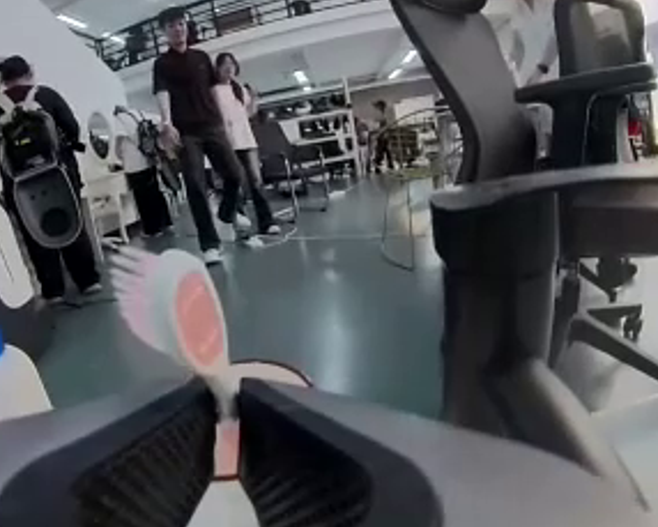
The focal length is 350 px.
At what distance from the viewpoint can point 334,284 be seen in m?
1.72

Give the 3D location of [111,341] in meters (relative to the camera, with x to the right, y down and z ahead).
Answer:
(-0.895, 0.364, 1.278)

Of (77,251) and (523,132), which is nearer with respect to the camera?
(523,132)

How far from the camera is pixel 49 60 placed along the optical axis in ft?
7.34

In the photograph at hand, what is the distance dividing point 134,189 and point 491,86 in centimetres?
334.4

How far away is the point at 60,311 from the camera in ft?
5.19

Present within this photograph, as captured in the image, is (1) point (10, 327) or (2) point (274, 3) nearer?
(1) point (10, 327)

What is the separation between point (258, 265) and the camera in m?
2.10

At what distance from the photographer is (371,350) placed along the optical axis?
3.819 feet

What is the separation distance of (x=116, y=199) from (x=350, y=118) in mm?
3752

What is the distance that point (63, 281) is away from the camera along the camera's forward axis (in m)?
1.75

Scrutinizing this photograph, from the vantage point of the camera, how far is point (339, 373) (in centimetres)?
106.5

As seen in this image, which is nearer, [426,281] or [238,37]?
[426,281]

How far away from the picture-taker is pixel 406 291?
154.7 cm

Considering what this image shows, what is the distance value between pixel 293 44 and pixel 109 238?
155.72 inches

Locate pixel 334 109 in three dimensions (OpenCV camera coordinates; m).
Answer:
(0.169, -2.409, 5.227)

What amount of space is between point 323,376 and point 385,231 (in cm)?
151.5

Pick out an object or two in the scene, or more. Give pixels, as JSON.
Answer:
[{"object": "toothbrush", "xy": [173, 309]}]
